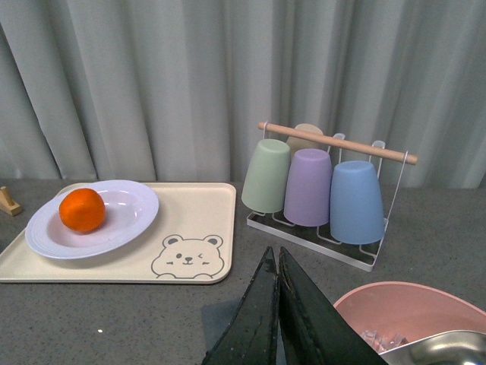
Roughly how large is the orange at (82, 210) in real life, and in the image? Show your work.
Actual size ~ 7.4 cm
Opposite edges: (67, 226), (98, 195)
Apparent size = sqrt((98 - 67)**2 + (226 - 195)**2) = 44 px
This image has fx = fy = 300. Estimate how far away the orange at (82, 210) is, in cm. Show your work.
Depth = focal length * actual size / apparent size = 300 * 7.4 / 44 = 50.5 cm
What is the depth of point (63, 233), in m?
0.555
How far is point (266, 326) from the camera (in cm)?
6.7
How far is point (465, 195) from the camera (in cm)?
65.8
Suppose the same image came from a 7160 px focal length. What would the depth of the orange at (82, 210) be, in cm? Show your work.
Depth = focal length * actual size / apparent size = 7160 * 7.4 / 44 = 1204.2 cm
